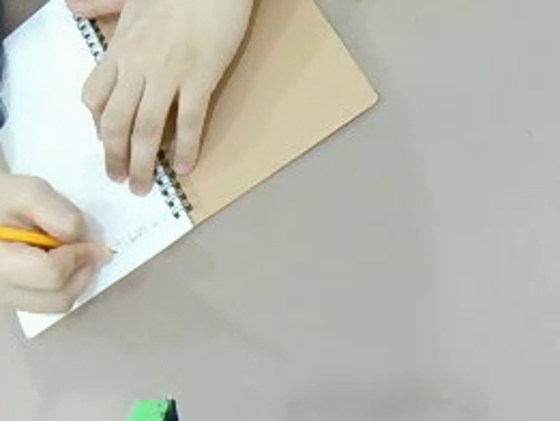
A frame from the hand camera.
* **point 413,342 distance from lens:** 0.43 m
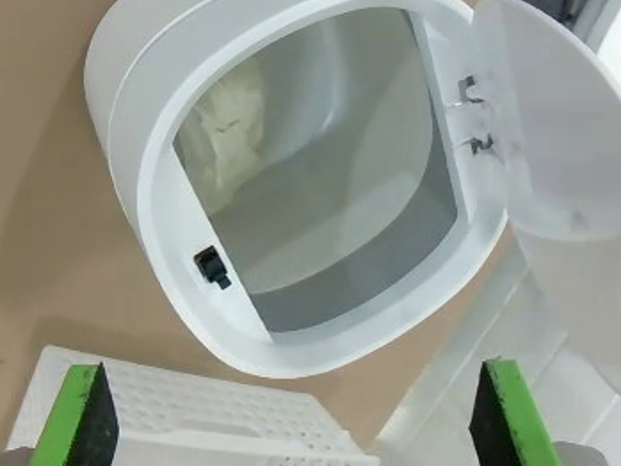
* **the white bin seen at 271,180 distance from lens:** 0.34 m
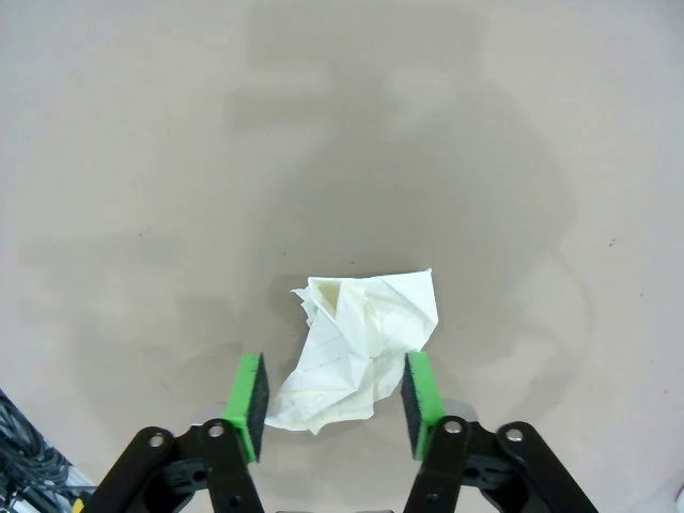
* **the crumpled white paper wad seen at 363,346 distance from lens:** 0.14 m
